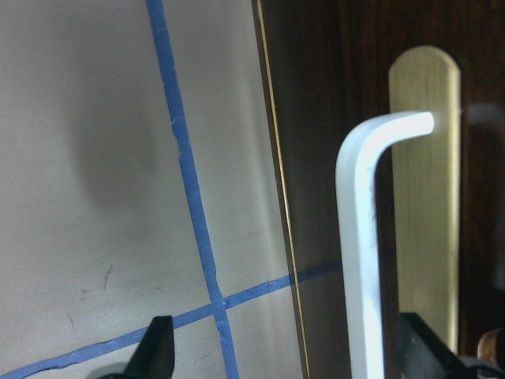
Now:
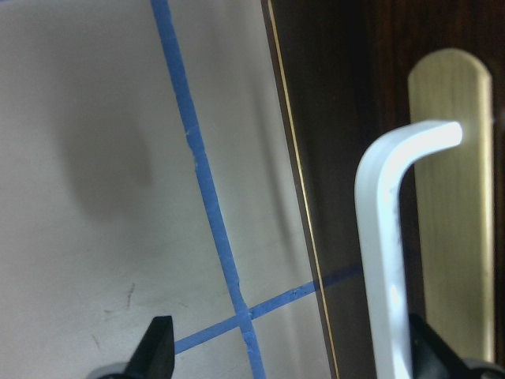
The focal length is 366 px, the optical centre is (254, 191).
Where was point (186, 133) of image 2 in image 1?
[172, 121]
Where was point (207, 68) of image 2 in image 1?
[196, 60]
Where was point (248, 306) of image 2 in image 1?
[224, 295]
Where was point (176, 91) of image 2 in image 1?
[164, 81]
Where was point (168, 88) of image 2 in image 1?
[157, 77]
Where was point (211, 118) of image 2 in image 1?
[197, 109]
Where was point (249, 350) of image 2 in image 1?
[222, 339]
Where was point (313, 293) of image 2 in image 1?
[288, 287]
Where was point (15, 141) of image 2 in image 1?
[3, 118]
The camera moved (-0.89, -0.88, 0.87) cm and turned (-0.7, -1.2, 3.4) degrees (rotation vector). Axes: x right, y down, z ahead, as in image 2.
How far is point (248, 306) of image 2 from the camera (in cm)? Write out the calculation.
Same point in image 1: (224, 295)
Lens distortion: small
Corrected for the turn = (224, 295) rotated by (0.7, 1.2, -3.4) degrees = (238, 291)
Parallax in y = 291 - 306 = -15 px
Pixels from centre = 291 - 191 = 100 px
Depth = (focal length * move down - pixels from centre * move ahead) / parallax = (366 * (-0.88) - 100 * 0.87) / (-15) = (-322.08 - 87) / (-15) = -409.08 / (-15) = 27.3 cm
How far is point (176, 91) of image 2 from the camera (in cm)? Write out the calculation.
Same point in image 1: (164, 81)
Lens distortion: small
Corrected for the turn = (164, 81) rotated by (0.7, 1.2, -3.4) degrees = (165, 82)
Parallax in x = 165 - 176 = -11 px
Pixels from centre = 165 - 254 = -89 px
Depth = (focal length * move right - pixels from centre * move ahead) / parallax = (366 * (-0.89) - (-89) * 0.87) / (-11) = (-325.74 - (-77.43)) / (-11) = -248.31 / (-11) = 22.6 cm
